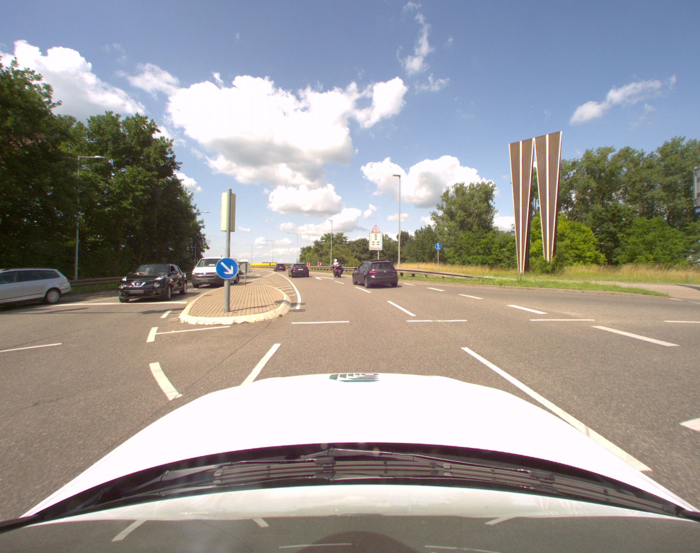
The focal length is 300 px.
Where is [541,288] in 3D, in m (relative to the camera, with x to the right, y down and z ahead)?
(8.58, 0.50, 13.57)

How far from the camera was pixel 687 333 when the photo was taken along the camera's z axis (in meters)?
5.88

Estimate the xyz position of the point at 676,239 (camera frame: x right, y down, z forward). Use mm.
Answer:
(46667, -5200, 42821)

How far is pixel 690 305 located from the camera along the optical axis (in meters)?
9.35

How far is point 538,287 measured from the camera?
44.9 ft

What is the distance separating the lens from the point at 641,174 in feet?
194

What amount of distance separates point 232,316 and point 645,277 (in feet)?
77.8

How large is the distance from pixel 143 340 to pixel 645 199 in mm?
88999

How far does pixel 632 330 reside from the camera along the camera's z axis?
6.15 metres

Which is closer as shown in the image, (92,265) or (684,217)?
(92,265)

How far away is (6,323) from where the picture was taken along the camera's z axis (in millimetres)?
8114

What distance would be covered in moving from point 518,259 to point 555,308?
19.4 meters

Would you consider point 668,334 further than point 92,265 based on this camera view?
No

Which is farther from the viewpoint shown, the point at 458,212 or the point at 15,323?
the point at 458,212

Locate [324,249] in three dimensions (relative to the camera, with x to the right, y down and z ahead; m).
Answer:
(-5.83, -6.37, 70.26)

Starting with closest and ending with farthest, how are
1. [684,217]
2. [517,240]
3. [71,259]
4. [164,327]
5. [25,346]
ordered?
[25,346]
[164,327]
[71,259]
[517,240]
[684,217]

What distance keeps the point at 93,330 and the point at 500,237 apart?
7361cm

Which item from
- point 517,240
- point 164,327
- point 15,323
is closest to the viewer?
point 164,327

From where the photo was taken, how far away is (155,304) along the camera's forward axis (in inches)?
457

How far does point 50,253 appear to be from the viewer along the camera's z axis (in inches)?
752

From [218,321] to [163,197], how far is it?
22.6 m

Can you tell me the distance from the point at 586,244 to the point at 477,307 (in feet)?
170

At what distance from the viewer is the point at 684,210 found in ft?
199
